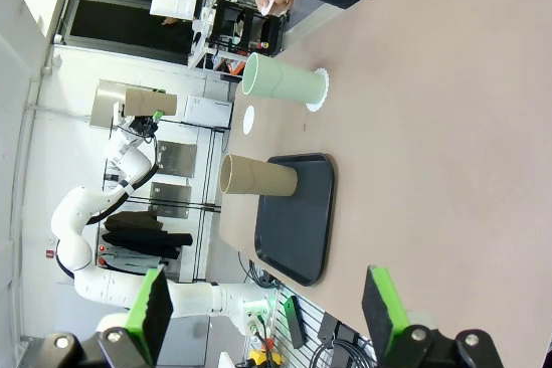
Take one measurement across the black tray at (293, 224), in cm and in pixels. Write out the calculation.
Real span ~ 26.6 cm
Edges: (287, 275), (301, 155)
Span in pixels = sqrt((301 - 287)**2 + (275 - 155)**2) = 121 px
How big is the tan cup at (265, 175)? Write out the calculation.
Real span ~ 17.0 cm
Edges: (220, 173), (296, 177)
Span in pixels = sqrt((296 - 220)**2 + (177 - 173)**2) = 76 px
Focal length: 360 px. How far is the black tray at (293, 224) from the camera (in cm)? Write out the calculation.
Depth = focal length * real span / span in pixels = 360 * 26.6 / 121 = 79.1 cm
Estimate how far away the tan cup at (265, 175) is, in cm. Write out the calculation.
Depth = focal length * real span / span in pixels = 360 * 17.0 / 76 = 80.5 cm
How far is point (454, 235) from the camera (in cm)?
38.7
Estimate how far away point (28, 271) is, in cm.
402.7
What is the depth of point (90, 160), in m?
4.265
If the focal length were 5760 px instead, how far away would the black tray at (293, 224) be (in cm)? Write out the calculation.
Depth = focal length * real span / span in pixels = 5760 * 26.6 / 121 = 1266.2 cm
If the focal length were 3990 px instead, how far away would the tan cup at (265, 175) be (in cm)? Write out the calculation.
Depth = focal length * real span / span in pixels = 3990 * 17.0 / 76 = 892.5 cm
